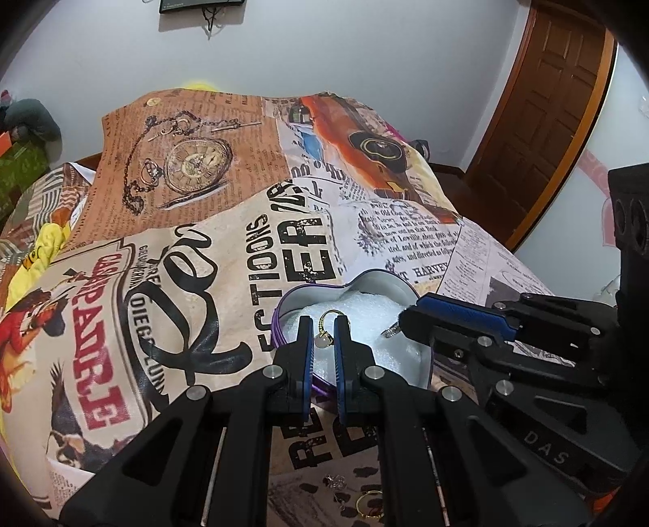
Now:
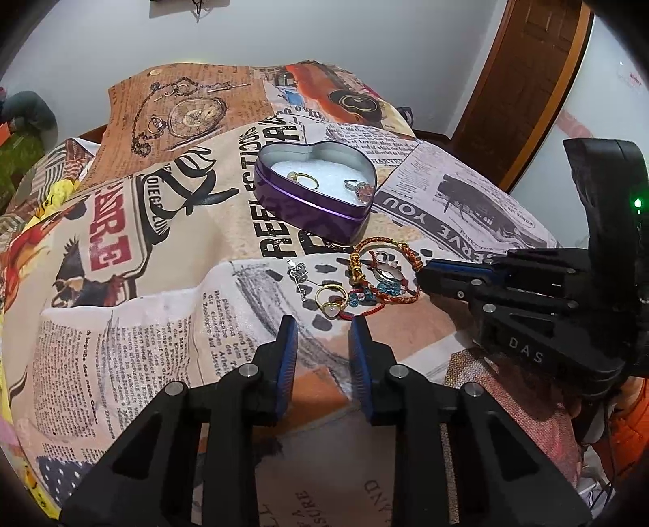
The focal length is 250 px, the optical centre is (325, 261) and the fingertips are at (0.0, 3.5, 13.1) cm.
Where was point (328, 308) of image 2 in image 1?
[368, 515]
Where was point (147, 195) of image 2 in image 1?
[134, 325]
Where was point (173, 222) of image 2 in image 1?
[172, 377]
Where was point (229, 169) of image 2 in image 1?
[235, 305]
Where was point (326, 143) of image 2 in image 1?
[364, 275]
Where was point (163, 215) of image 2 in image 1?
[157, 357]
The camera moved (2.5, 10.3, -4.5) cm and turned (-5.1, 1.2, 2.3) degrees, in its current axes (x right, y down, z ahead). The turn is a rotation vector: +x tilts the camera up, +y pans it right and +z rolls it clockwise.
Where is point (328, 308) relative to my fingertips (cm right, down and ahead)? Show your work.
In image 1: (368, 515)
Lens distortion: too large to triangulate
Depth ≈ 13.7 cm
Right of the camera = (x - centre x) · depth / focal length = (328 - 325) · 13.7 / 250 = 0.2 cm
Down from the camera = (y - centre y) · depth / focal length = (308 - 261) · 13.7 / 250 = 2.6 cm
From the fingertips = (right, down, depth) - fingertips = (0.2, 2.6, 13.7) - (0.0, 3.5, 13.1) = (0.2, -0.9, 0.6) cm
Between the fingers? maybe
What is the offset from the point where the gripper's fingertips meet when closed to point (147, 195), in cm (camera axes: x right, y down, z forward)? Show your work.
In image 1: (134, 325)
Lens distortion: too large to triangulate
Depth ≈ 18.5 cm
Right of the camera ≈ -16.7 cm
Down from the camera ≈ -6.2 cm
From the fingertips = (right, down, depth) - fingertips = (-16.7, -6.2, 18.5) - (0.0, 3.5, 13.1) = (-16.7, -9.7, 5.4) cm
Between the fingers? no
